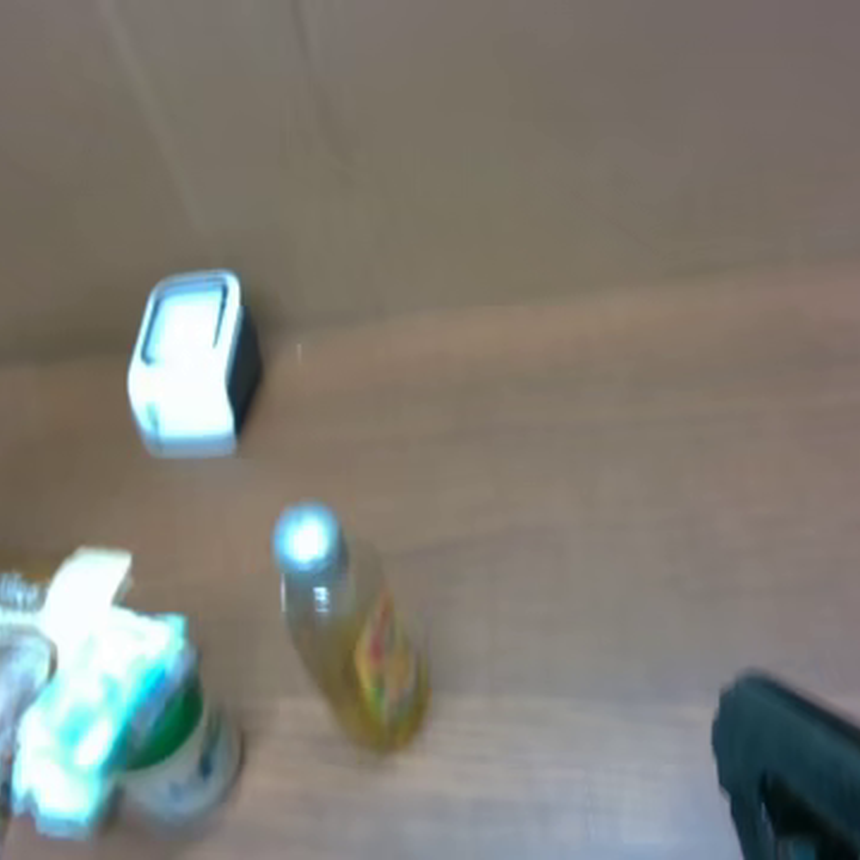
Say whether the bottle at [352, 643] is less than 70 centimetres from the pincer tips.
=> Yep.
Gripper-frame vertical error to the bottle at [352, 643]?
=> Down by 17.2 centimetres.
